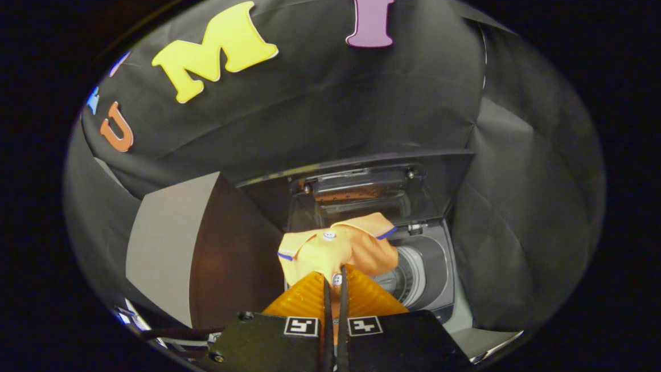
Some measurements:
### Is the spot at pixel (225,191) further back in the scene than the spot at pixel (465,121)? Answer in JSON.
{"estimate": false}

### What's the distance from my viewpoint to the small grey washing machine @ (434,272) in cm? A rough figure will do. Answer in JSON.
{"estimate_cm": 30}

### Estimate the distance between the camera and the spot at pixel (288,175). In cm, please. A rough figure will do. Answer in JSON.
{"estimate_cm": 24}

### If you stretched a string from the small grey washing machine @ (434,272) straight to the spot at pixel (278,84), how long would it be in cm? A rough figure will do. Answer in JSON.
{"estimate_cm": 67}

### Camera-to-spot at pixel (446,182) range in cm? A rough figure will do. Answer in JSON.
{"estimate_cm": 25}

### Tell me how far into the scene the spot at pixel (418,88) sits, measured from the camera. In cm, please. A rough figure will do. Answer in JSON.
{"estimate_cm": 47}

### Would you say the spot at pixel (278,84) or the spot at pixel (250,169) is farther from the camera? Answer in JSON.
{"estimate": "spot at pixel (250,169)"}

